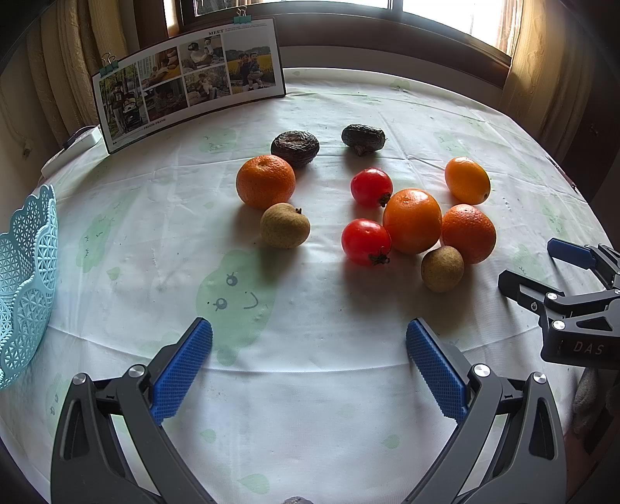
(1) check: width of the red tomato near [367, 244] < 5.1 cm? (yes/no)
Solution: yes
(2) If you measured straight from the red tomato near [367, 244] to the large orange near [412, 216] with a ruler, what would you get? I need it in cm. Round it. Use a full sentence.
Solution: The real-world distance between the red tomato near [367, 244] and the large orange near [412, 216] is approximately 3 cm.
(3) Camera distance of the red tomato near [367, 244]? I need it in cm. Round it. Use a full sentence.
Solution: In this image, the depth of the red tomato near [367, 244] is roughly 12 cm.
